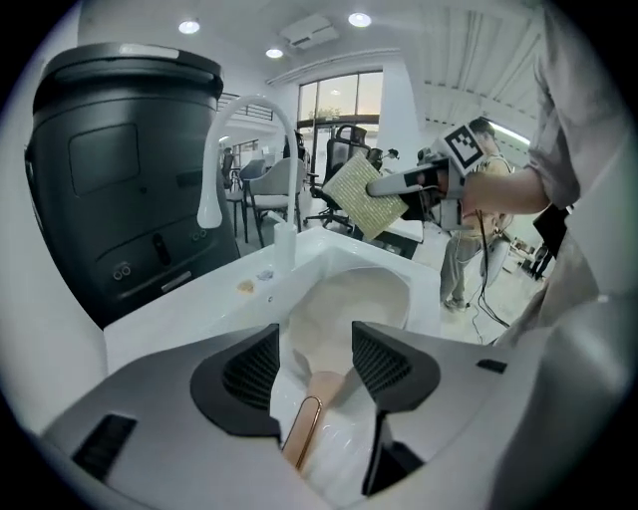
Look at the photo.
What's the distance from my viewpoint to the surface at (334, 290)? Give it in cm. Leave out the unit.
47.4
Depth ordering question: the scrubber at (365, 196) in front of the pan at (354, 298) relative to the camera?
Yep.
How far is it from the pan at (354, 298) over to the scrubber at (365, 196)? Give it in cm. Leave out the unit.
31.0
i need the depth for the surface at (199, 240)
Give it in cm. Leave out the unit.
37.3
